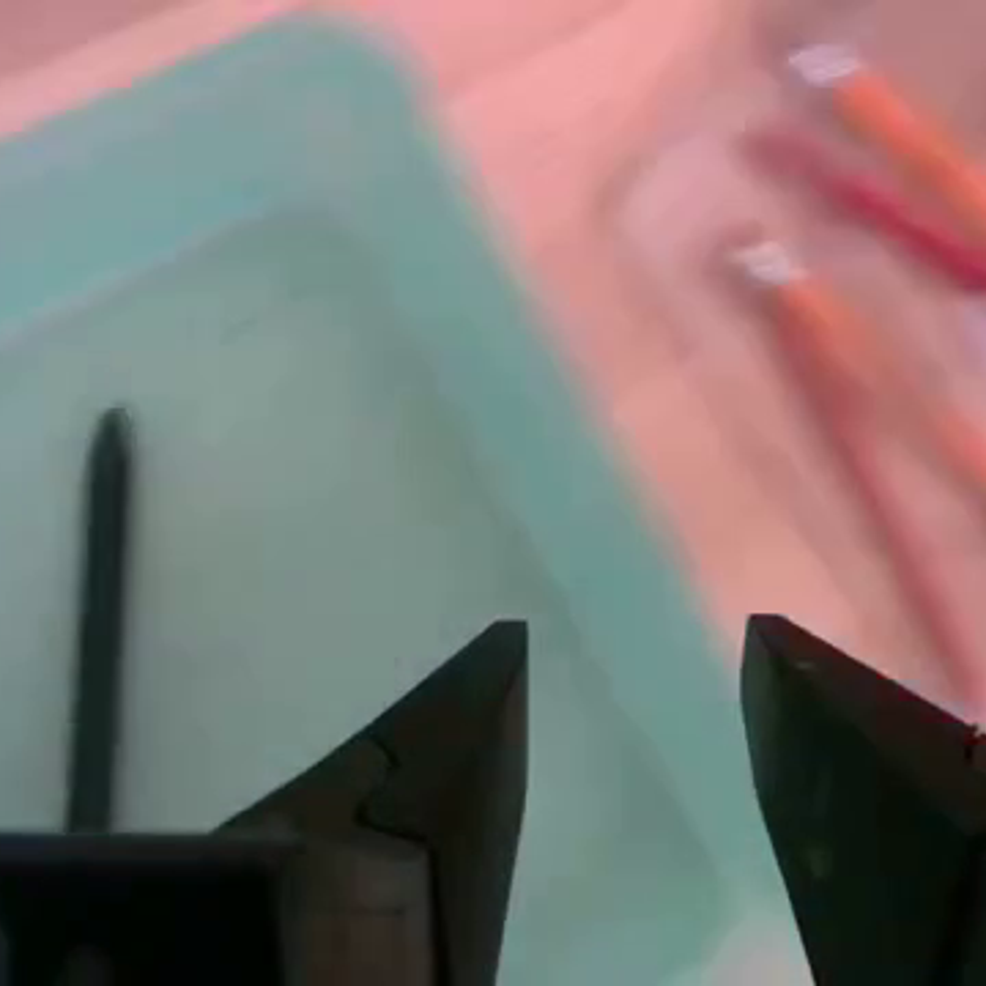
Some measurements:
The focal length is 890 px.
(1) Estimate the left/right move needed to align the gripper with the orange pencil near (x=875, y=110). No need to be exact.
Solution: Around 9 centimeters to the right.
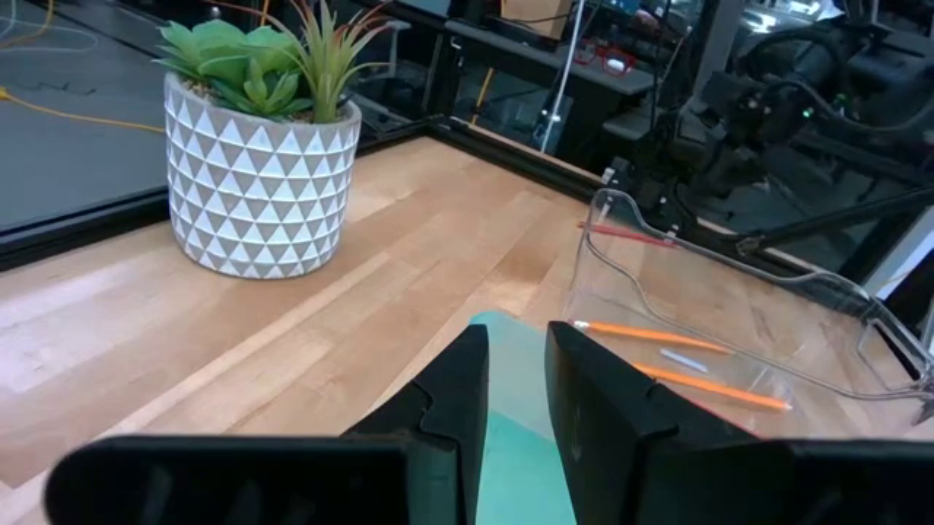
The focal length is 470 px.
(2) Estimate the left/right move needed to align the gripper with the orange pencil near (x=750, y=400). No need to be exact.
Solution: Around 23 centimeters to the right.
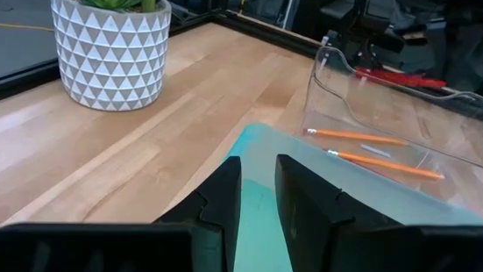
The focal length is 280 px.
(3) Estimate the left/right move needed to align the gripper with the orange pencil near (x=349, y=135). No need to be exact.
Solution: Around 17 centimeters to the right.
